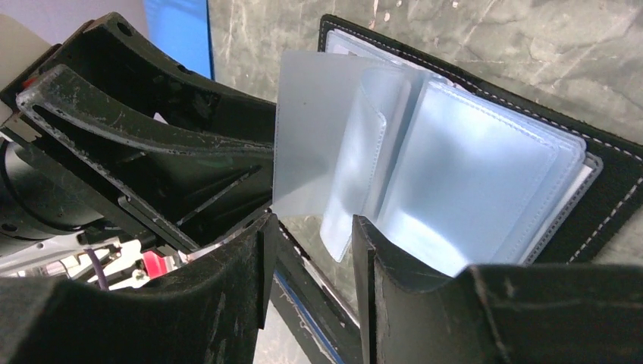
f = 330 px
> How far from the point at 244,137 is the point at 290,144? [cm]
5.6 cm
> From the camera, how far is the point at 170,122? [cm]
18.7 cm
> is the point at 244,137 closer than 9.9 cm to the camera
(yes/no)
no
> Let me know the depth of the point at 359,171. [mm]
142 mm
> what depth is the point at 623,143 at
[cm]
9.2 cm
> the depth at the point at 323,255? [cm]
26.2 cm
